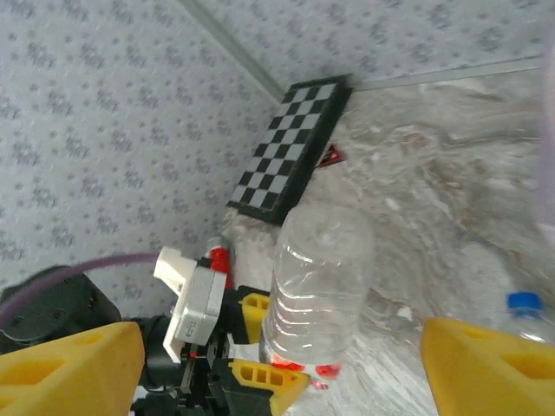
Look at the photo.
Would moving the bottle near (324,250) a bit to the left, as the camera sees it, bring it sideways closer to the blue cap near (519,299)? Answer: no
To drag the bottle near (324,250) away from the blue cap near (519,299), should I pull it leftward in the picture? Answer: yes
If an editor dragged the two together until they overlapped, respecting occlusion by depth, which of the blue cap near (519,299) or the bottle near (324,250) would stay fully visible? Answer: the bottle
